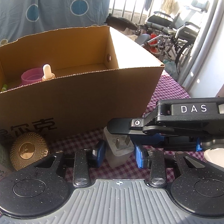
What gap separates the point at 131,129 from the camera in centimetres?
11.9

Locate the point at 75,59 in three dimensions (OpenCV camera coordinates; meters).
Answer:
(-0.092, -0.130, 0.295)

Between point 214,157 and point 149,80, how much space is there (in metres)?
0.119

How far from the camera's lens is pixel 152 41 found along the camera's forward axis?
0.874 meters

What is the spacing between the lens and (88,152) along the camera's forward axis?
0.102 m

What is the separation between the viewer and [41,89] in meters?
0.107

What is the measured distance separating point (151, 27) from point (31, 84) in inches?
53.26

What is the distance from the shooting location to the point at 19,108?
110 millimetres

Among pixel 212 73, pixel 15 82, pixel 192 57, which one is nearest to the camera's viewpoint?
pixel 15 82

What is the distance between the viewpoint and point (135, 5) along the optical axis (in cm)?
120.3

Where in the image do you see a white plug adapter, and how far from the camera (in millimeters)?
(117, 148), 127 millimeters

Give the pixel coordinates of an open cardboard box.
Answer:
(78, 102)

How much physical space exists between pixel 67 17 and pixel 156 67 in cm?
139.6

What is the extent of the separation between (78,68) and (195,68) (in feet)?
3.270

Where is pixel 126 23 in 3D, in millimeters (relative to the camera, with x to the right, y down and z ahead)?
(113, -765, 929)

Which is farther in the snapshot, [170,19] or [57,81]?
[170,19]

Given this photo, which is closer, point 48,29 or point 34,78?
point 34,78

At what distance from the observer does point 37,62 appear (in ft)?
0.834

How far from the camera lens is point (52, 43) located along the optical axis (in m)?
0.239
